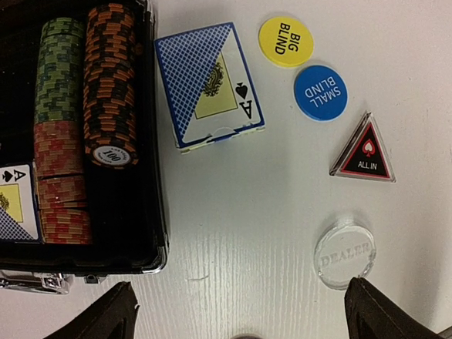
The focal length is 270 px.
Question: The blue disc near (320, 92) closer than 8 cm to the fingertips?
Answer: Nope

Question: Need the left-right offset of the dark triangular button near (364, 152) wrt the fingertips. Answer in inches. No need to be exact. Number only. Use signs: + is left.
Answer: -4

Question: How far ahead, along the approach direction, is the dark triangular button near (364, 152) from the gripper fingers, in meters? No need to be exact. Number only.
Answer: 0.14

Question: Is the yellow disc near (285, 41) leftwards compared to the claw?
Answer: Nope

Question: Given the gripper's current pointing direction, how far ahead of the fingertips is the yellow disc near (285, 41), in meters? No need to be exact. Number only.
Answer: 0.18

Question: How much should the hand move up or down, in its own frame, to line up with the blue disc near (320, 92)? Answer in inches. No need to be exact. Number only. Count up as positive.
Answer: 2

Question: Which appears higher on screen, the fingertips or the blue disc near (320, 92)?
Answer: The blue disc near (320, 92)

